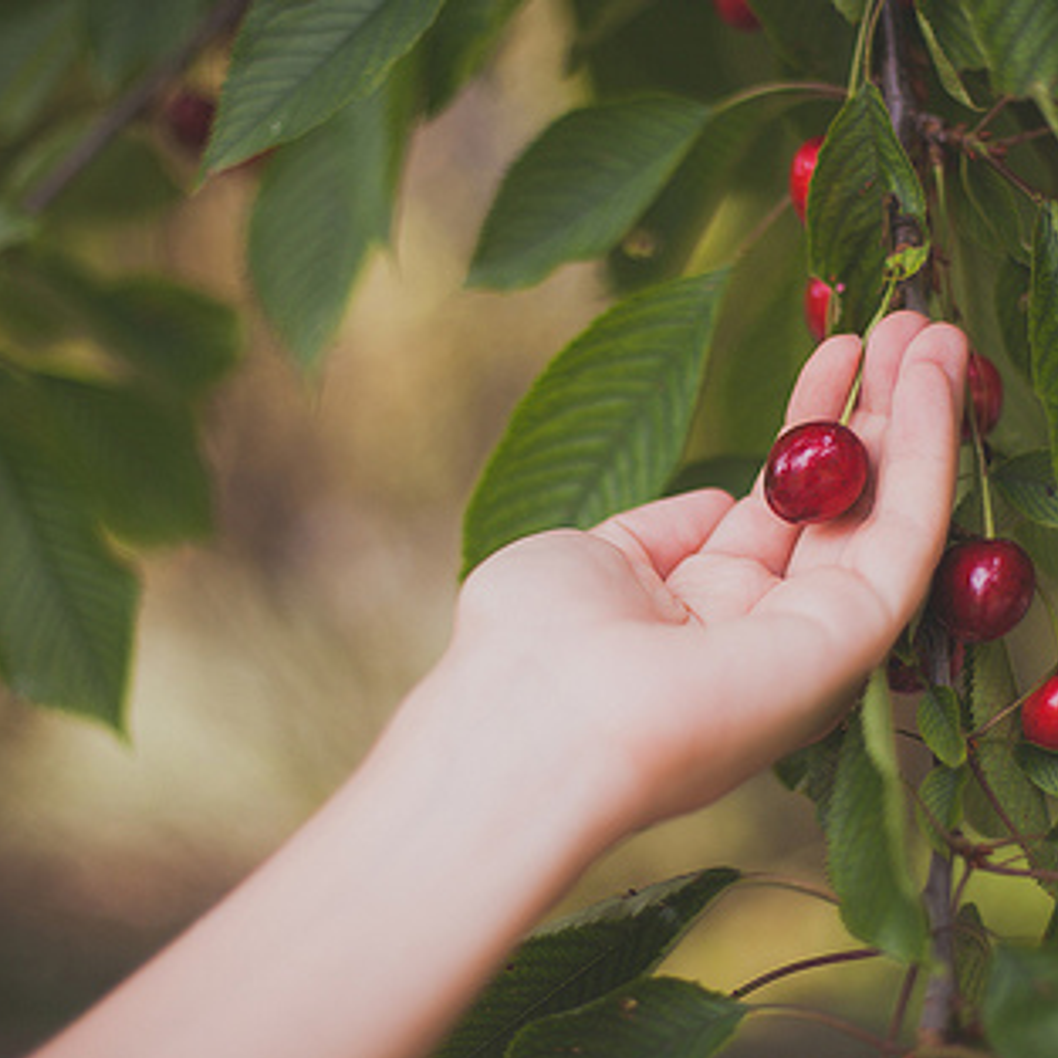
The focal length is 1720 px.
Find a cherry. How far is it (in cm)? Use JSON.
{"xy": [981, 589], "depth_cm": 34.4}
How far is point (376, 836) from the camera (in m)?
0.326
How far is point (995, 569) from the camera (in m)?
0.343
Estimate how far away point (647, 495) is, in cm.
39.5
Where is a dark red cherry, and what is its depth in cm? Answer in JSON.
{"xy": [816, 471], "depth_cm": 34.7}
